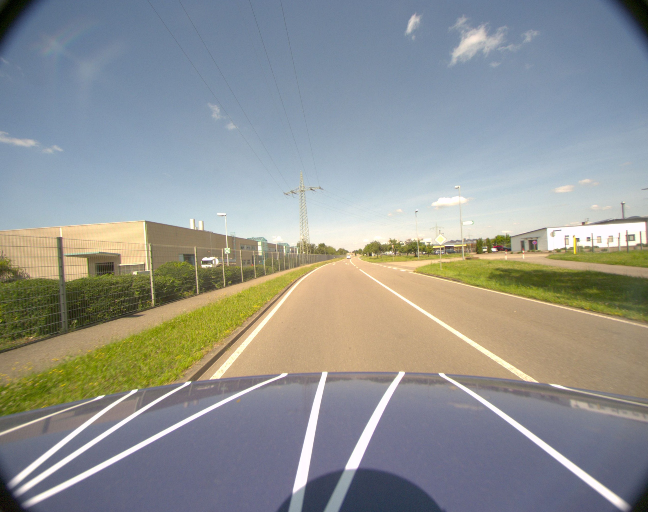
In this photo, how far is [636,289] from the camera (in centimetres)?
761

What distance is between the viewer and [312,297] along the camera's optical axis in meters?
9.33

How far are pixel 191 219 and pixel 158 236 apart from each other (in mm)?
30329

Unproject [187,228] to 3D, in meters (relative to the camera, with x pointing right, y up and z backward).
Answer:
(-30.30, 6.58, -49.99)

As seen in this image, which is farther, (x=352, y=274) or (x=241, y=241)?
(x=241, y=241)

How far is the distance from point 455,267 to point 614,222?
60.4 m

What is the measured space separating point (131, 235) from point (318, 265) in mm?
33108

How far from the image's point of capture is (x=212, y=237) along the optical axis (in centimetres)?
5952

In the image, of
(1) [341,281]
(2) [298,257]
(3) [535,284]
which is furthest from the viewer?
(2) [298,257]

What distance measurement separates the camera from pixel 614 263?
46.5 ft

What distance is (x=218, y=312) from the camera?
21.4 ft

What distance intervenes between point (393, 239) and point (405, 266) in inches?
2084

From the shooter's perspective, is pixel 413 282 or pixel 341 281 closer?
pixel 413 282

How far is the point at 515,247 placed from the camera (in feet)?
178

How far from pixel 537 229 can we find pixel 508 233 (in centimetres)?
3480

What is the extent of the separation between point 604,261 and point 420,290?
15.8 m

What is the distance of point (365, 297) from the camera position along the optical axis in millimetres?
8881

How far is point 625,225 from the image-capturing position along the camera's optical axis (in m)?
44.7

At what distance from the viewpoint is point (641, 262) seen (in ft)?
44.4

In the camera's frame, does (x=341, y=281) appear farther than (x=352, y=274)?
No

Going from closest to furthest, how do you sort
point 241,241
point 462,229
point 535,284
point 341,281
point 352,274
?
point 535,284
point 341,281
point 352,274
point 462,229
point 241,241

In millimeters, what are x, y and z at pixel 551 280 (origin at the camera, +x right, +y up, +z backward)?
(10573, -1022, -10657)

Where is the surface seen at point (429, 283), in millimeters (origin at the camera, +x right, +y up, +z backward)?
(5491, -1342, -12033)
